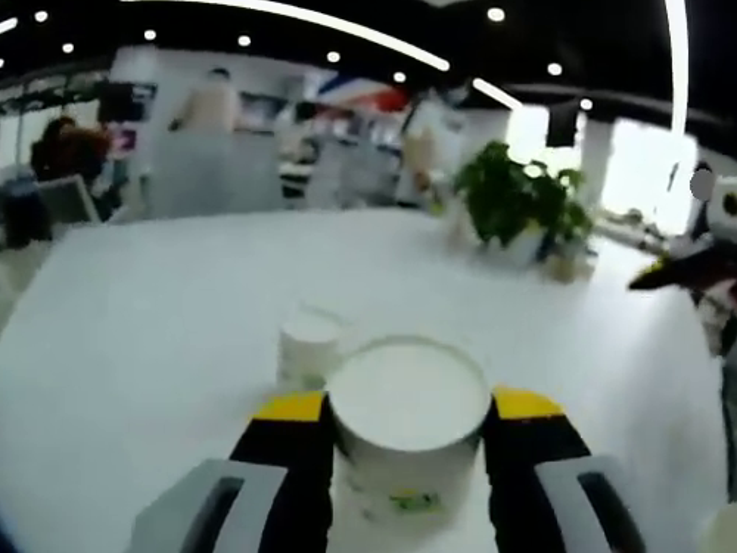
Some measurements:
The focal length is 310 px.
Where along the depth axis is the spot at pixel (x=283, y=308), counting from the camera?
The camera is 42.1 centimeters from the spot at pixel (x=283, y=308).
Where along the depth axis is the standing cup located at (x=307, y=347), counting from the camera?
The camera is 22.6 centimeters from the standing cup located at (x=307, y=347).
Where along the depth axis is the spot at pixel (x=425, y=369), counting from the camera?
The camera is 10.1 centimeters from the spot at pixel (x=425, y=369).
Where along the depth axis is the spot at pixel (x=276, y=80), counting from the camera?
The camera is 412.4 centimeters from the spot at pixel (x=276, y=80).
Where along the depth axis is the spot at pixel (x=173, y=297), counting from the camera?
The camera is 39.7 centimeters from the spot at pixel (x=173, y=297).
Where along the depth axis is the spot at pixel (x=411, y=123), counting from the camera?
The camera is 144.9 centimeters from the spot at pixel (x=411, y=123).
